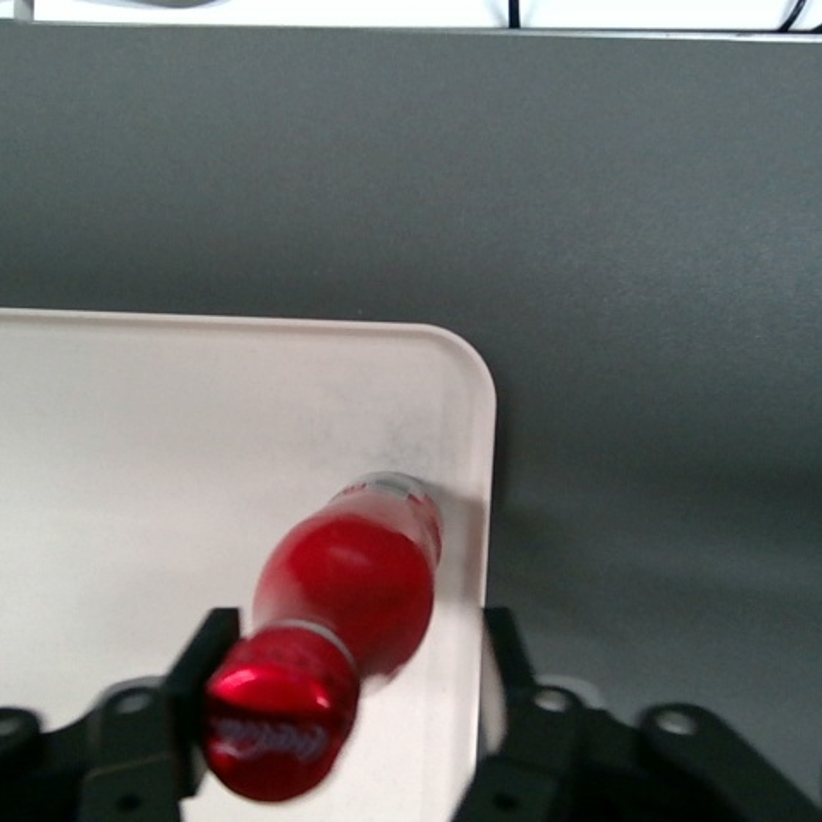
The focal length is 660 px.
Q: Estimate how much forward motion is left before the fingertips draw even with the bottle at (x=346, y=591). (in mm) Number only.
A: 13
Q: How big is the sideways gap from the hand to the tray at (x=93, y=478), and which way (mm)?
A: 132 to the left
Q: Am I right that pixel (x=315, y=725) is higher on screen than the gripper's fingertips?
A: no
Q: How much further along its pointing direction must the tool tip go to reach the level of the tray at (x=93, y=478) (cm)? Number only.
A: 15.4
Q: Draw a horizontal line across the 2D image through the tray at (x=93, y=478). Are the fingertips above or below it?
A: below
